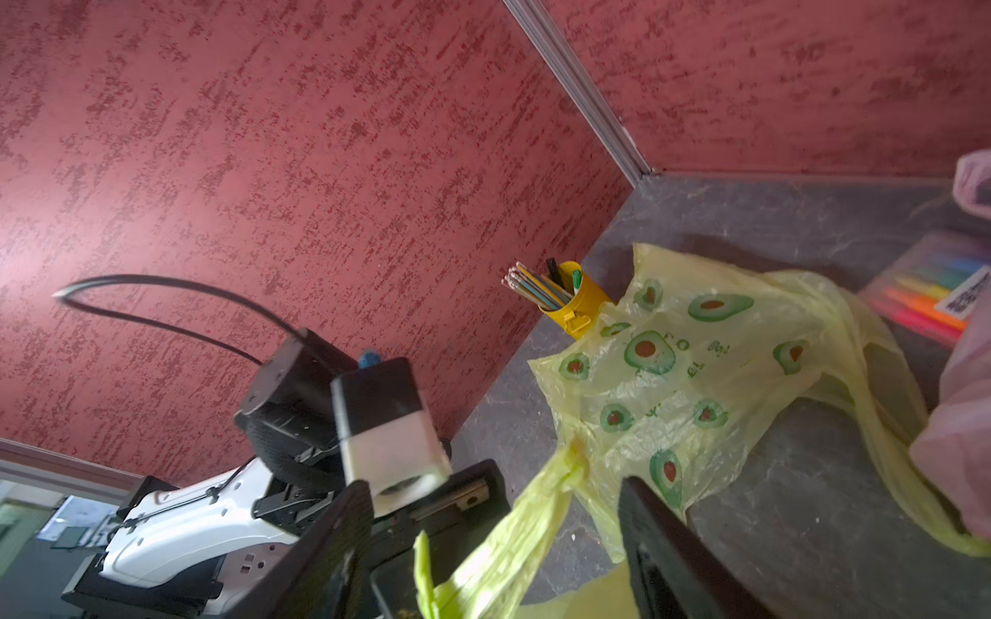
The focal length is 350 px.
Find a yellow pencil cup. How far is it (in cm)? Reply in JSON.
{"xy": [576, 316], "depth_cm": 54.4}
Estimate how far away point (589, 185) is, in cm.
75.3
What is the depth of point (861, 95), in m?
0.38
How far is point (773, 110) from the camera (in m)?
0.46
